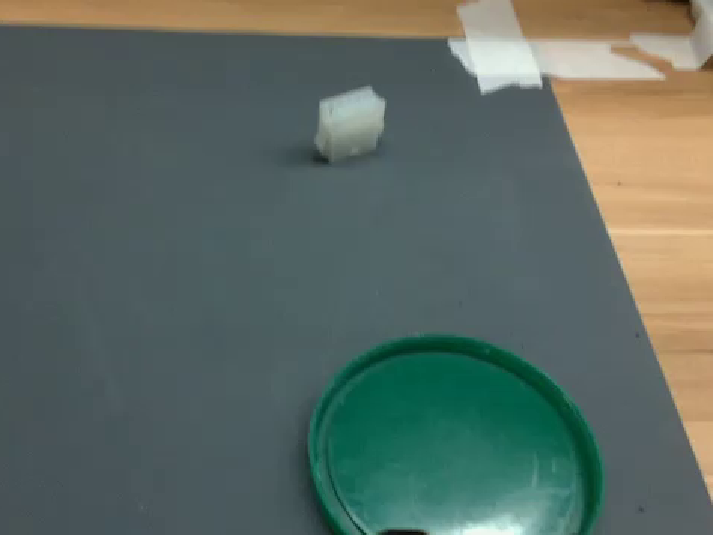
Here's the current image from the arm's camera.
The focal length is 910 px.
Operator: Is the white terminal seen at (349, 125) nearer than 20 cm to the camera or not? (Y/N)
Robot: N
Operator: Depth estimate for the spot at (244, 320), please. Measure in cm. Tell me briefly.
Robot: 31.1 cm or so.
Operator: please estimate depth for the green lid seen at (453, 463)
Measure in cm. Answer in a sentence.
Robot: That's 27.7 cm.
